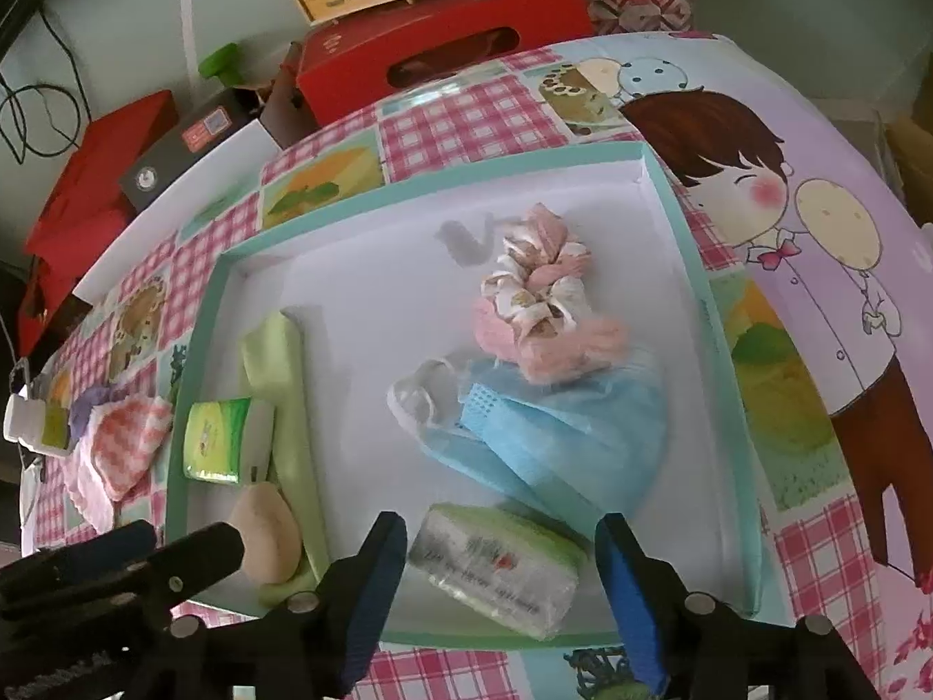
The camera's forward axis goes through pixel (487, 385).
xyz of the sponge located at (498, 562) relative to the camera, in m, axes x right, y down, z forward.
0.001, 0.040, 0.107
